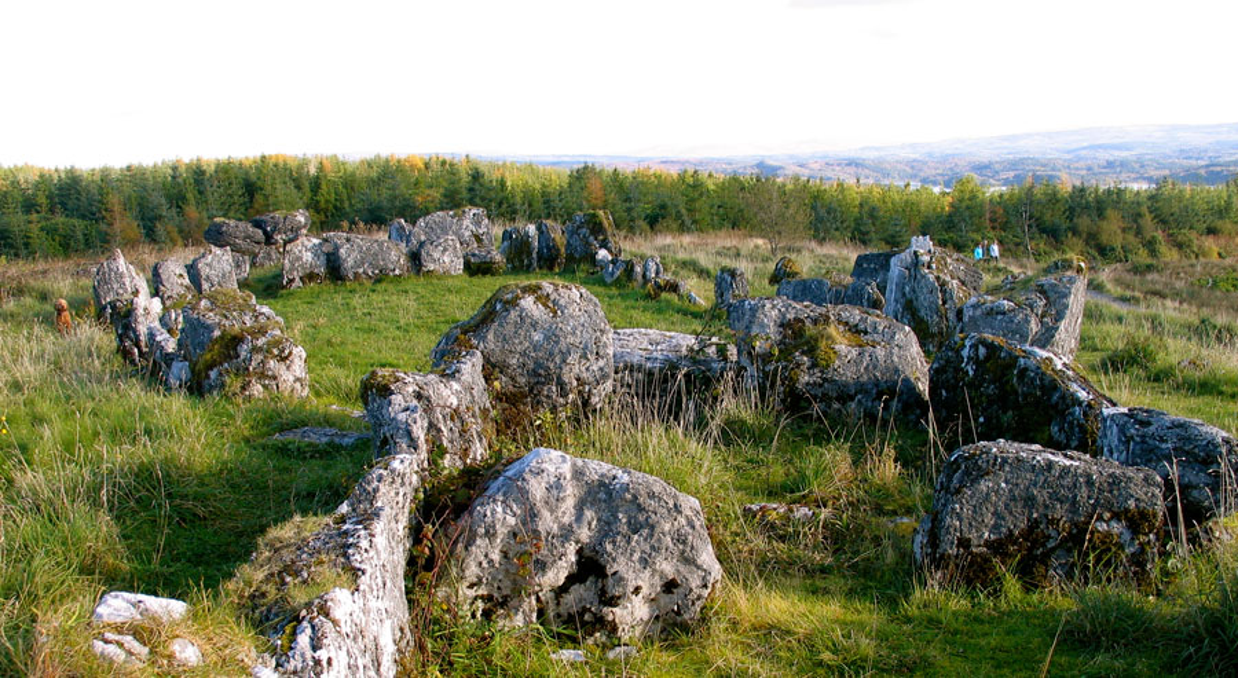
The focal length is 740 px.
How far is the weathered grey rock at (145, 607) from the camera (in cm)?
297.3
